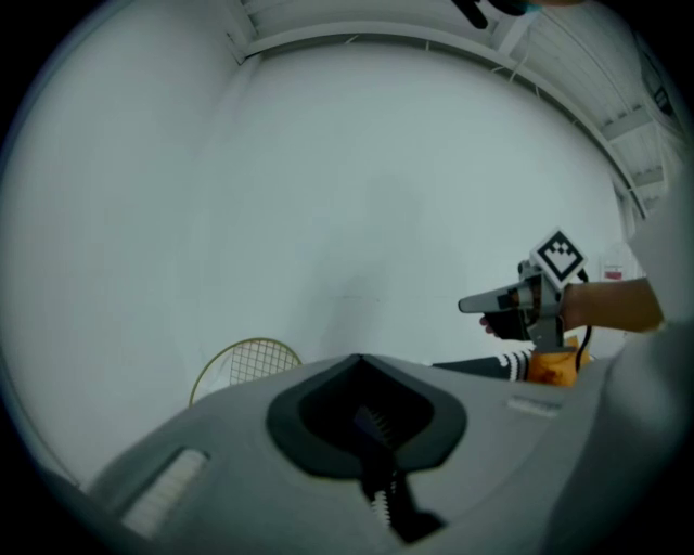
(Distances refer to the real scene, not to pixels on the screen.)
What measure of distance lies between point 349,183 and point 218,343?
1003 millimetres

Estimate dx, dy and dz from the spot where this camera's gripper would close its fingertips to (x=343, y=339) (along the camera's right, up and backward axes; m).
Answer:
(-0.043, -0.218, -0.559)

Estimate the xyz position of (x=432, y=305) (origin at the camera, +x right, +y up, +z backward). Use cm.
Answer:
(34.4, -12.4, -65.2)

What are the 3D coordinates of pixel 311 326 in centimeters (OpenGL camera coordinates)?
(-17.0, -21.7, -67.1)

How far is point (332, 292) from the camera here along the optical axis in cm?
66.9

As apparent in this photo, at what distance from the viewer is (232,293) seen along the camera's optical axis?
66.5cm

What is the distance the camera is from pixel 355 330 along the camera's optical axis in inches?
26.27

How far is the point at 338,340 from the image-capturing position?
66.9 centimetres

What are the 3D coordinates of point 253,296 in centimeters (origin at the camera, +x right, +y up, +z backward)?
(-44.2, -9.1, -66.8)

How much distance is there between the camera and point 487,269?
2.092 ft

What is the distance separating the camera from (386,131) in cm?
64.2

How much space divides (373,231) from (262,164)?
0.645 metres

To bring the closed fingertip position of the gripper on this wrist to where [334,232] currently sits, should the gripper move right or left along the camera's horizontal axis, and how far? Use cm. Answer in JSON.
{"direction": "left", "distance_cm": 7.9}

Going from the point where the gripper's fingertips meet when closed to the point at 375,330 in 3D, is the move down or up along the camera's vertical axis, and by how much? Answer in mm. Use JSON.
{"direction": "down", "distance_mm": 174}

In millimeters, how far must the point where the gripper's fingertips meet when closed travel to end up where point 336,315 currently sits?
575

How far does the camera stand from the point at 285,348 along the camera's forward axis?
674 mm

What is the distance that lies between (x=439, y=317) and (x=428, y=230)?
0.379 metres

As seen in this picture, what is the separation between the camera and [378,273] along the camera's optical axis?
66.3 centimetres

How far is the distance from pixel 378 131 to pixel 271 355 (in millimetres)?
1198

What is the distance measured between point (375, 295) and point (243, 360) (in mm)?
719

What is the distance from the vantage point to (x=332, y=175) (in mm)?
660

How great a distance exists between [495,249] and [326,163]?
89.3 cm
